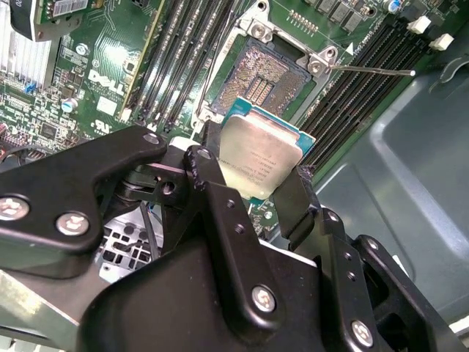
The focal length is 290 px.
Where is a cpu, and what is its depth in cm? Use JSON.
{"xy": [260, 155], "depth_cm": 14.6}
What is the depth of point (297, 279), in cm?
8.3
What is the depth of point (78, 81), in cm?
20.9
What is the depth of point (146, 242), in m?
0.31
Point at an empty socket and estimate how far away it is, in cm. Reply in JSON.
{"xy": [267, 76], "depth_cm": 20.4}
